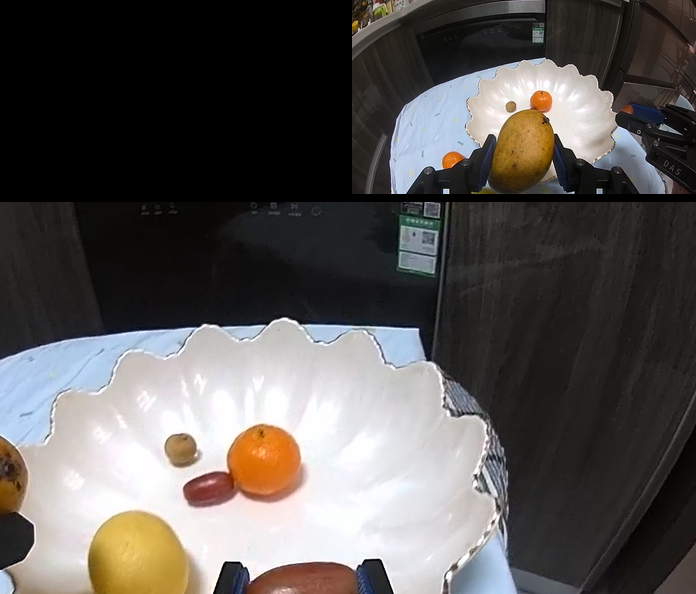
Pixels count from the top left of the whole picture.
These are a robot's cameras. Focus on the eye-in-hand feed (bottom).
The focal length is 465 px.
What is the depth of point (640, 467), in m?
0.464
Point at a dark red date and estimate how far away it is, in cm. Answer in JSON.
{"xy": [210, 488], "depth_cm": 28.9}
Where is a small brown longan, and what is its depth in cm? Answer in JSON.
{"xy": [179, 448], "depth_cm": 31.6}
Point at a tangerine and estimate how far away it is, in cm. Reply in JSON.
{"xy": [264, 460], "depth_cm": 28.1}
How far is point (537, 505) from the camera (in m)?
0.588
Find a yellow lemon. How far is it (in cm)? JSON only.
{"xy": [138, 564], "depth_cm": 20.7}
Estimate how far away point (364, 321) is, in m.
0.542
